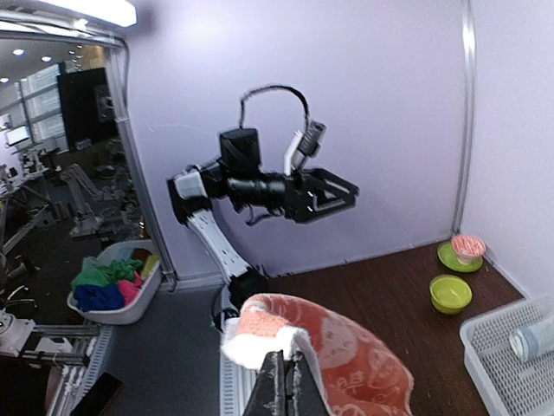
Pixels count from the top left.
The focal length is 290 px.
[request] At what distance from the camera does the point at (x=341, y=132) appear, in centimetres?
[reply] It's 74 cm away.
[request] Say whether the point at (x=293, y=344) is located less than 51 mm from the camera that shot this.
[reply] No
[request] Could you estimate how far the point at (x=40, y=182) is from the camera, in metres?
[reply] The depth is 2.43 m.
